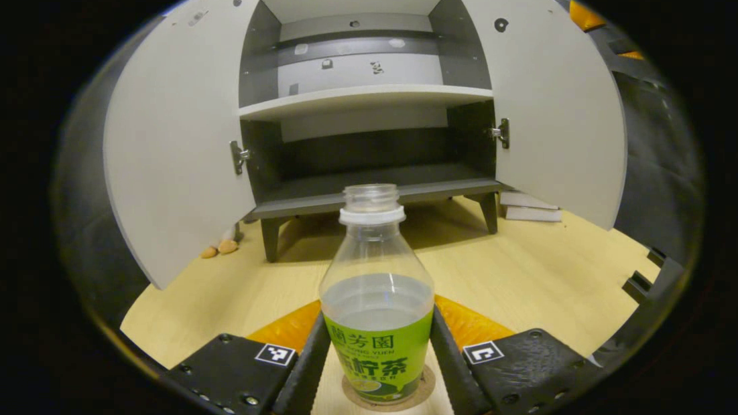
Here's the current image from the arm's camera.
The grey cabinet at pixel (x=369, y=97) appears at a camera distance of 30.7 cm.
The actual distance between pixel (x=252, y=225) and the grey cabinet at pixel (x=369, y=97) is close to 54.0 cm.
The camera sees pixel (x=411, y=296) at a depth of 9.6 cm.
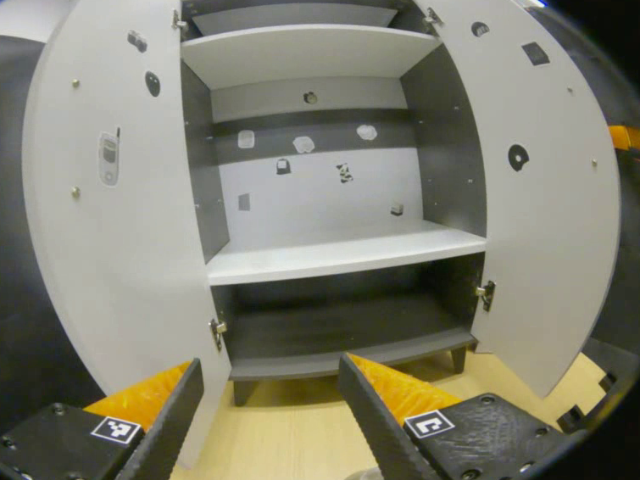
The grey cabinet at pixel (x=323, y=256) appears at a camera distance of 41.2 cm.
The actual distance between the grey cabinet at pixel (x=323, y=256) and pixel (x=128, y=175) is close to 29.8 cm.
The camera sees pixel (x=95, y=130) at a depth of 13.2 cm.
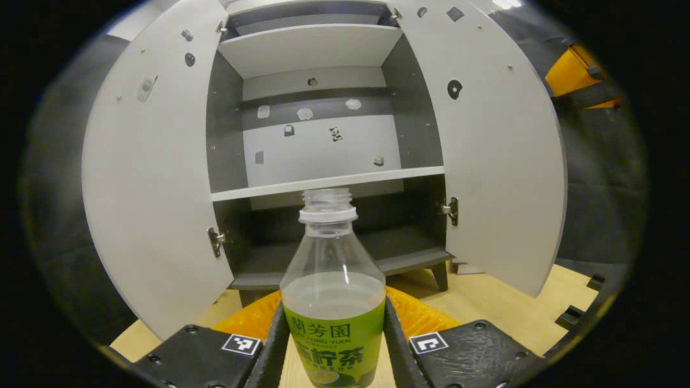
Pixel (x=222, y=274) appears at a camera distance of 30.2 cm.
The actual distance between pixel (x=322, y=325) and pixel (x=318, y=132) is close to 59.0 cm.
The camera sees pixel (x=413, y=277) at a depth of 47.5 cm.
